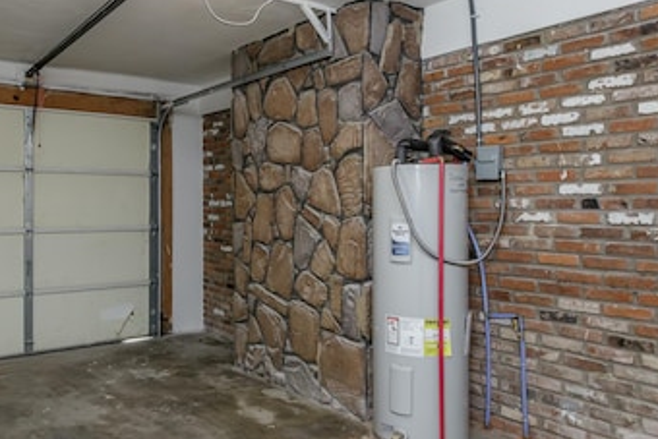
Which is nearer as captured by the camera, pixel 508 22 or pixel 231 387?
pixel 508 22

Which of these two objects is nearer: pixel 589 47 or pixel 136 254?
pixel 589 47

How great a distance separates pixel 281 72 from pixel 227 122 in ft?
5.84

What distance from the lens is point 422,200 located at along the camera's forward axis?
10.5 feet

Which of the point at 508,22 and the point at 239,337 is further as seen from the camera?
the point at 239,337

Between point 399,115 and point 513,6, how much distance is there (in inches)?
33.5

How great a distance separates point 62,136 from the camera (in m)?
5.04

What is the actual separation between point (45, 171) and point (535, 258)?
405cm

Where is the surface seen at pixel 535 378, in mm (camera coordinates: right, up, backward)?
(1075, -851, -3388)

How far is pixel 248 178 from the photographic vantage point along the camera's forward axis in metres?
4.51

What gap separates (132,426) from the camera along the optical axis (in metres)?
3.35

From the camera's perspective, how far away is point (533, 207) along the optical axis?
11.1 ft

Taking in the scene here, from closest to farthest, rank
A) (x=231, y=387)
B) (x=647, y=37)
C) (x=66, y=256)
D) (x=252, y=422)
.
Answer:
(x=647, y=37) → (x=252, y=422) → (x=231, y=387) → (x=66, y=256)

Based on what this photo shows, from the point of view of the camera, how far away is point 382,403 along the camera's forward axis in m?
3.30

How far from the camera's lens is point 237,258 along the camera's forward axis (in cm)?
468

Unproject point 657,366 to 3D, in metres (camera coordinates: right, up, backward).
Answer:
(1.46, -0.67, -2.97)

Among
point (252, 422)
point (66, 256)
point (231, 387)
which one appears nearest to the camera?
point (252, 422)

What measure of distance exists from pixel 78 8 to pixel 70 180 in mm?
2059

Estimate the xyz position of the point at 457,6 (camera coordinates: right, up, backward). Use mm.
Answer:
(752, 1297, -3668)

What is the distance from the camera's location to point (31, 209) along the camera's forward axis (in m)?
4.86

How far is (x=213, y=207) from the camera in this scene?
5.92 meters

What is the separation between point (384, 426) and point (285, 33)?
8.80 ft

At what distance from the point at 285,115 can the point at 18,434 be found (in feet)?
8.78
